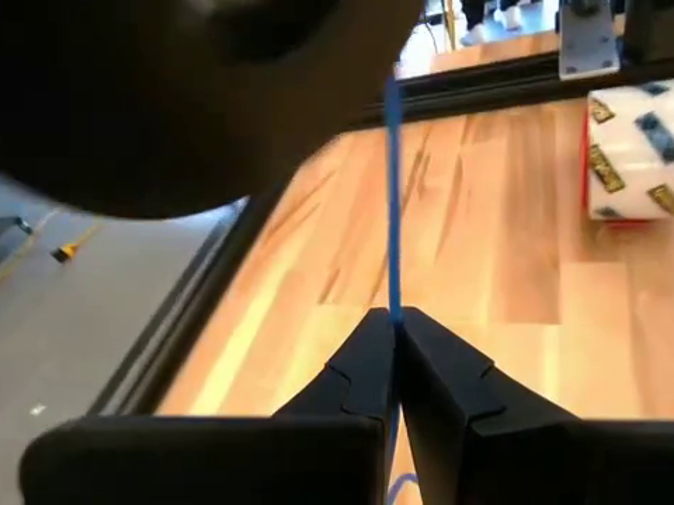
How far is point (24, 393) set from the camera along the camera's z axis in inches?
64.24

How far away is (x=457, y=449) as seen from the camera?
0.199 feet

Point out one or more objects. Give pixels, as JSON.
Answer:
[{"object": "blue cord", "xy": [393, 209]}]

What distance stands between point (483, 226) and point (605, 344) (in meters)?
0.13

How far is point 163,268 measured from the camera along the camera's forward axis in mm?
1936

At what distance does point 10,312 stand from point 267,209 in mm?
2141

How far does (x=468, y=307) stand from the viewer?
305 millimetres

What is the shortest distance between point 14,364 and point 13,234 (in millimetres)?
1214

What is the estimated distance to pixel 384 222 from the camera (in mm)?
397

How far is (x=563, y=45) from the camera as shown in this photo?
47.2 centimetres

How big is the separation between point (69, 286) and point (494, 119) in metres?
2.13

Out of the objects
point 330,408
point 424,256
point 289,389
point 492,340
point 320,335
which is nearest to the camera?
point 330,408

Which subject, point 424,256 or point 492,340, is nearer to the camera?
point 492,340

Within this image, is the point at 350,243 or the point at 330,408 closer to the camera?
the point at 330,408

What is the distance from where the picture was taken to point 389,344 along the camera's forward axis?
8.4 centimetres

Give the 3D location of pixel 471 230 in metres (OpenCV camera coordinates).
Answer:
(0.106, -0.017, 0.356)

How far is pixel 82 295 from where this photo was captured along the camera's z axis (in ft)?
6.49

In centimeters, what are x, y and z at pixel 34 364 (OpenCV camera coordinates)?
(-115.5, 42.7, 173.4)
